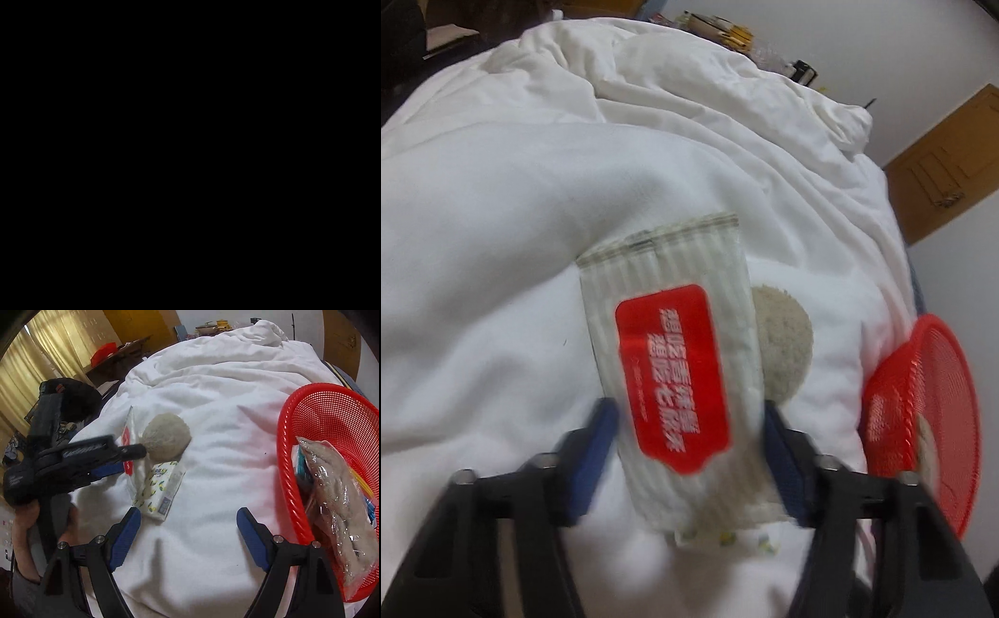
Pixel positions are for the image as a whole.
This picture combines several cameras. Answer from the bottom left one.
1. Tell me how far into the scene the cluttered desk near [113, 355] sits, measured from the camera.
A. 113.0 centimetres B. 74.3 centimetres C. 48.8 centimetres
A
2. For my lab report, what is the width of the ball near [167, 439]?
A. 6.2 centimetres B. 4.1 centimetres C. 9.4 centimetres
A
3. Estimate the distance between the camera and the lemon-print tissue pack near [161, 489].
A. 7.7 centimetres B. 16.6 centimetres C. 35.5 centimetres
B
